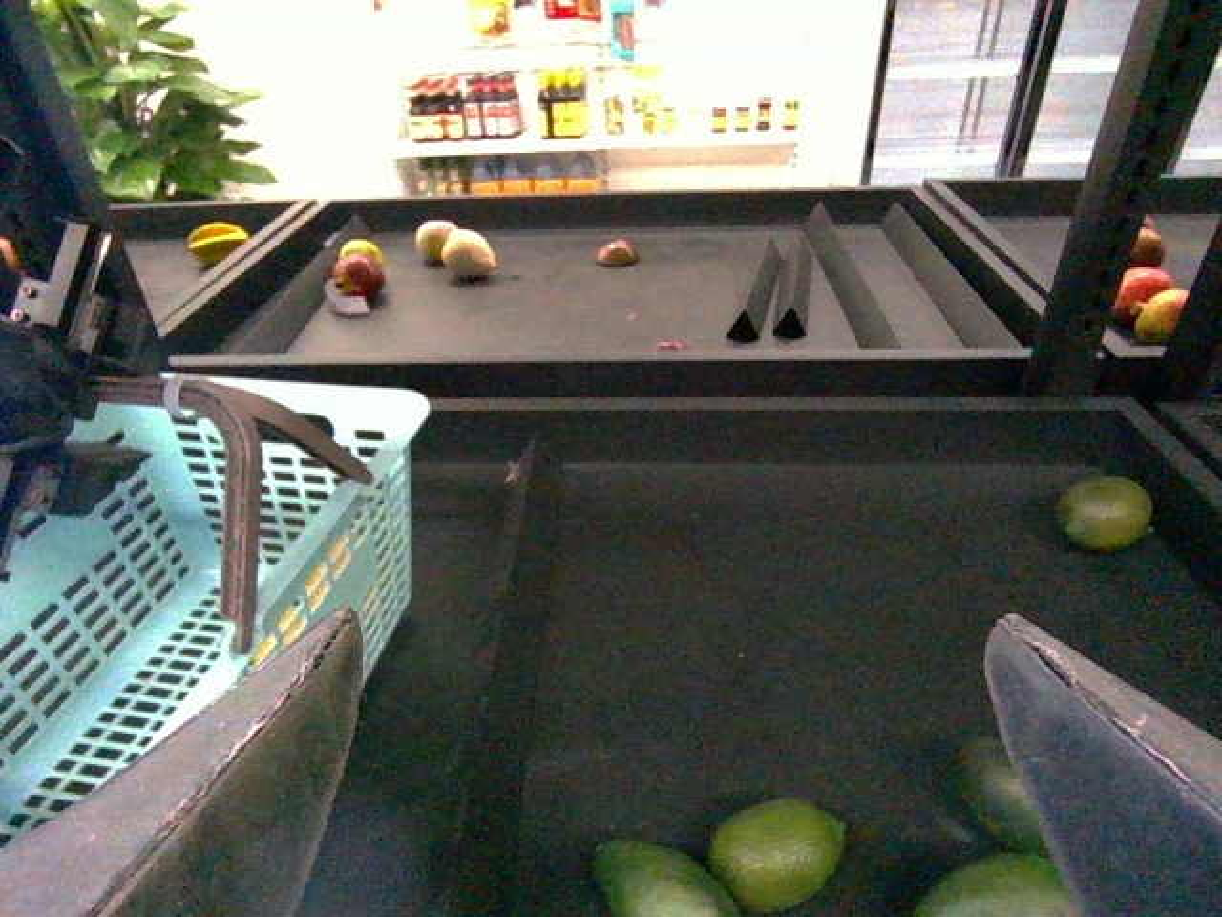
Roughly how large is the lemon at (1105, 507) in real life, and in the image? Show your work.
True size: about 7.0 cm
Opposite edges: (1105, 476), (1105, 551)
Size in pixels = 551 - 476 = 75 px
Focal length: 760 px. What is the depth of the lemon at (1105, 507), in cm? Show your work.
Distance = focal length * true size / size in pixels = 760 * 7.0 / 75 = 70.9 cm
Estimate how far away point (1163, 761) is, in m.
0.07
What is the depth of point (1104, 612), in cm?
63.8
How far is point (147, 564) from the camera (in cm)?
63.5
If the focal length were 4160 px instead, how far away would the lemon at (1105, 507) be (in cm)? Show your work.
Distance = focal length * true size / size in pixels = 4160 * 7.0 / 75 = 388.3 cm
